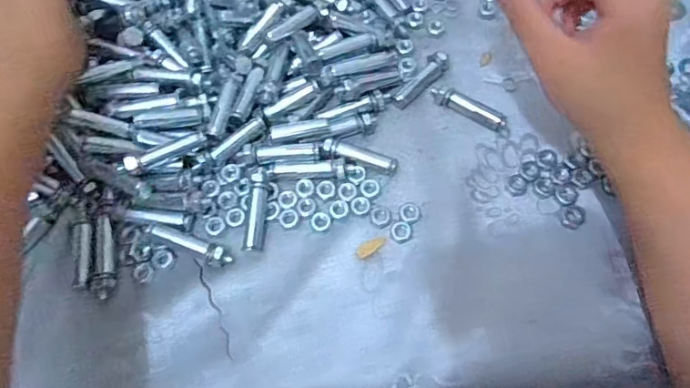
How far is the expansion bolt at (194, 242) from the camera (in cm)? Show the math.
Edges: (144, 229), (232, 261)
Physical span ≈ 6.0 cm
Apparent span = sqrt((232 - 144)^2 + (261 - 229)^2) = 94 px
Focal length ≈ 530 px
Distance from the camera = focal length * physical span / apparent span = 530 * 6.0 / 94 = 33.8 cm
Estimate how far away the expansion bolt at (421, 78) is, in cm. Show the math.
Edges: (446, 53), (398, 108)
Physical span ≈ 5.2 cm
Apparent span = sqrt((446 - 398)^2 + (108 - 53)^2) = 73 px
Distance from the camera = focal length * physical span / apparent span = 530 * 5.2 / 73 = 37.8 cm
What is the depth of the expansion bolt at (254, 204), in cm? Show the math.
Edges: (261, 167), (252, 251)
Physical span ≈ 5.5 cm
Apparent span = sqrt((261 - 252)^2 + (251 - 167)^2) = 84 px
Distance from the camera = focal length * physical span / apparent span = 530 * 5.5 / 84 = 34.7 cm
